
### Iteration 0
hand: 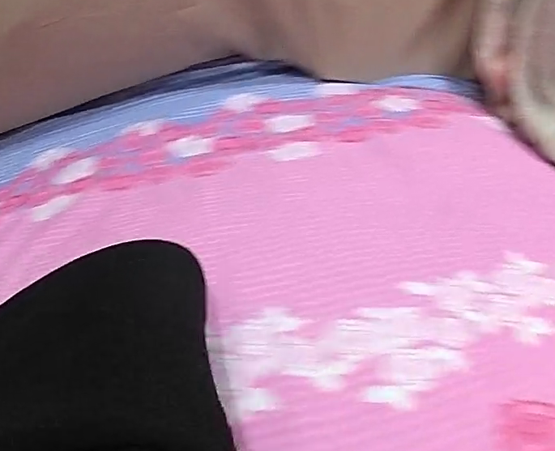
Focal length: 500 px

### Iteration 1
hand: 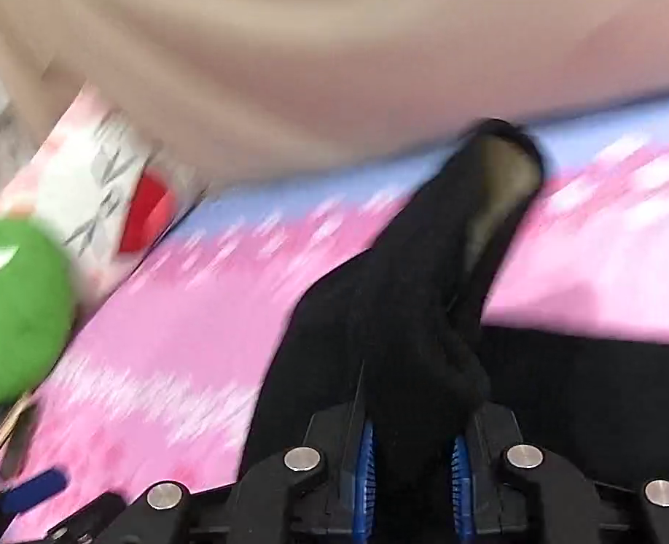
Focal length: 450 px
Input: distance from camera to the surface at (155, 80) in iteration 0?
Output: Approximately 52.7 cm.
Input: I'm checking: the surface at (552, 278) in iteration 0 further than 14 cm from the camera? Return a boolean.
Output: true
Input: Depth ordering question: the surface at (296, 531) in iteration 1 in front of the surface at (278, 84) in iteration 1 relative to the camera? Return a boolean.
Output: true
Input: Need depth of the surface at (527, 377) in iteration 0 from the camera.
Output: It's about 20.1 cm away.
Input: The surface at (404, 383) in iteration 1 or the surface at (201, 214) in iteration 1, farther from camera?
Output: It's the surface at (201, 214) in iteration 1.
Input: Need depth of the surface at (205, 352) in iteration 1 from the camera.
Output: 46.8 cm, roughly.
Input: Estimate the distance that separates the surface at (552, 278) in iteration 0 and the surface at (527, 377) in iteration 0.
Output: roughly 8.3 cm
